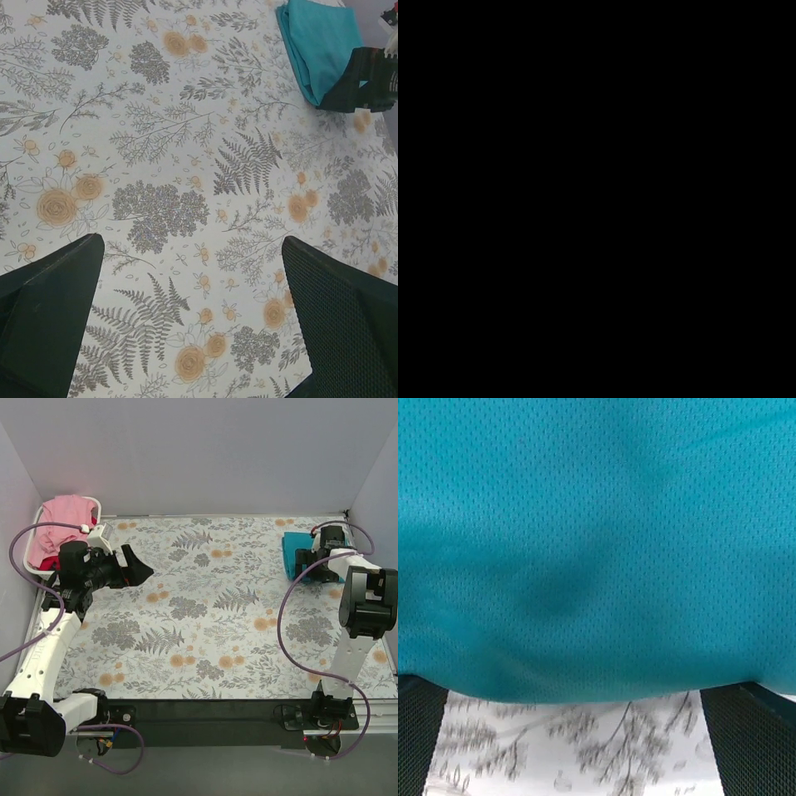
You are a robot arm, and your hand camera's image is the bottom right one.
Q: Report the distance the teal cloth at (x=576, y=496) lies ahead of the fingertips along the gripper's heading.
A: 13 millimeters
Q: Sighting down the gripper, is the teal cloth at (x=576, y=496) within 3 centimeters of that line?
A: no
